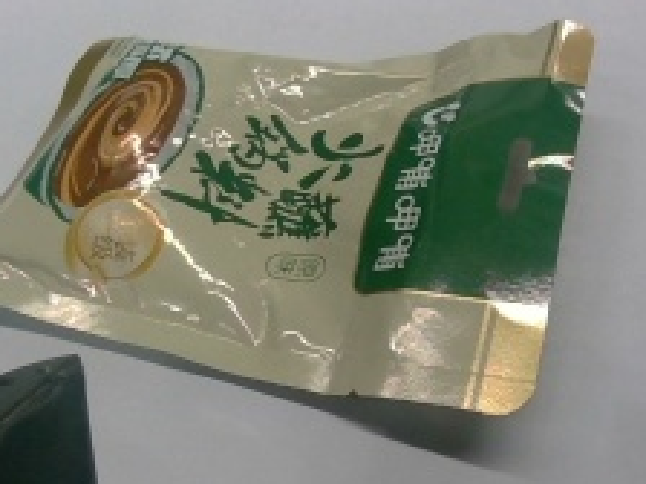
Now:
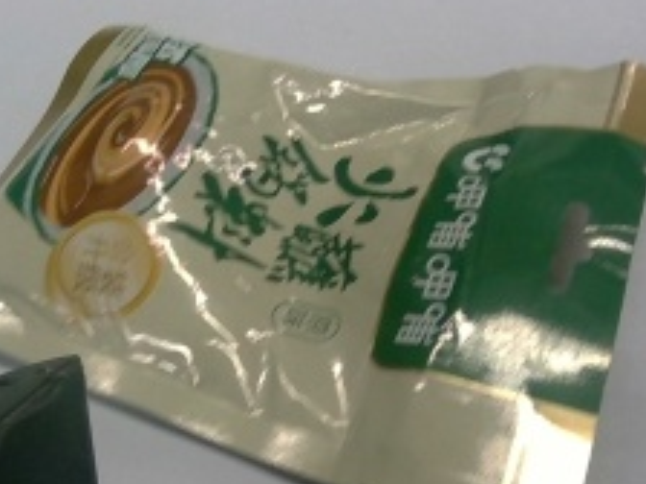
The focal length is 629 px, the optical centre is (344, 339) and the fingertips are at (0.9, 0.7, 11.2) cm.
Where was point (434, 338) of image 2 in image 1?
[405, 262]
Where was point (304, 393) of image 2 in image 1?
[298, 323]
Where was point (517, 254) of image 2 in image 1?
[472, 186]
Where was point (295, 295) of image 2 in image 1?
[285, 246]
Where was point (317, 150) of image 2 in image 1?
[295, 126]
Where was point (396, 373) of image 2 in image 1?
[376, 295]
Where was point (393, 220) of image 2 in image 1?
[364, 174]
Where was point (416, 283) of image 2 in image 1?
[388, 221]
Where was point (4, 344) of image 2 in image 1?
[32, 312]
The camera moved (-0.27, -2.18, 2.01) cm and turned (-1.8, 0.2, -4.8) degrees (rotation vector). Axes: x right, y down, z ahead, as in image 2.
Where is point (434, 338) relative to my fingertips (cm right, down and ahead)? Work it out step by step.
Same point in image 1: (405, 262)
Lens distortion: small
With the camera's turn undone = (405, 262) rotated by (1.8, -0.2, 4.8) degrees = (410, 247)
Shift in y = 247 − 338 = -91 px
Pixels from centre = 247 − 339 = -92 px
Depth = (focal length × move down − pixels from centre × move ahead) ÷ shift = (629 × (-2.18) − (-92) × 2.01) ÷ (-91) = (-1371.22 − (-184.92)) ÷ (-91) = -1186.3 ÷ (-91) = 13.0 cm
Right of the camera = (x − centre x) × depth ÷ focal length = (434 − 344) × 13.0 ÷ 629 = 1.9 cm
Down from the camera = (y − centre y) × depth ÷ focal length = (338 − 339) × 13.0 ÷ 629 = 0.0 cm
Offset = (right, down, depth) − fingertips = (1.9, 0.0, 13.0) − (0.9, 0.7, 11.2) = (1.0, -0.7, 1.8) cm
Would the fingertips close on that exact spot? no
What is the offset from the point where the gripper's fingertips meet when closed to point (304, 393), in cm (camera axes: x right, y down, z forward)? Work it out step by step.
Same point in image 1: (298, 323)
Lens distortion: small
With the camera's turn undone = (298, 323) rotated by (1.8, -0.2, 4.8) degrees = (298, 299)
Shift in y = 299 − 393 = -94 px
Pixels from centre = 299 − 339 = -40 px
Depth = (focal length × move down − pixels from centre × move ahead) ÷ shift = (629 × (-2.18) − (-40) × 2.01) ÷ (-94) = (-1371.22 − (-80.4)) ÷ (-94) = -1290.82 ÷ (-94) = 13.7 cm
Right of the camera = (x − centre x) × depth ÷ focal length = (304 − 344) × 13.7 ÷ 629 = -0.9 cm
Down from the camera = (y − centre y) × depth ÷ focal length = (393 − 339) × 13.7 ÷ 629 = 1.2 cm
Offset = (right, down, depth) − fingertips = (-0.9, 1.2, 13.7) − (0.9, 0.7, 11.2) = (-1.8, 0.5, 2.5) cm
Would the fingertips close on that exact spot? no
